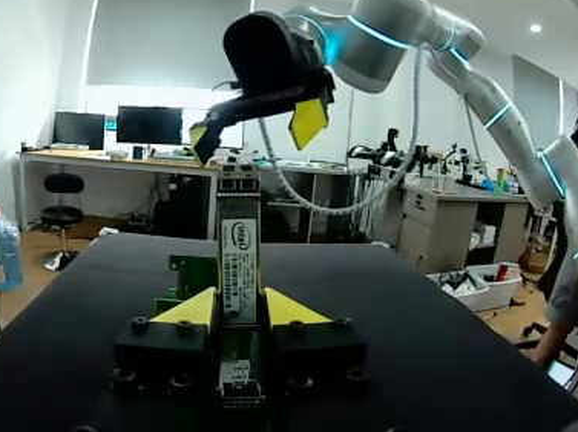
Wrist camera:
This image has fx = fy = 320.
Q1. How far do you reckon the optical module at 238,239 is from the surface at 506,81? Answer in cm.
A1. roughly 468.9 cm

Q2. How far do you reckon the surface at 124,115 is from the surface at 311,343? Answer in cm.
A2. roughly 290.9 cm

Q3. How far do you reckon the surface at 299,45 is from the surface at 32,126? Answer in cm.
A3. roughly 297.9 cm

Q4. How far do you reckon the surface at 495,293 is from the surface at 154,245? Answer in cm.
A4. roughly 214.3 cm

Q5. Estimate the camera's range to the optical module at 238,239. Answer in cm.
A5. It's 11.7 cm away.

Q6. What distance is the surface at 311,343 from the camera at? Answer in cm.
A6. About 8.2 cm.

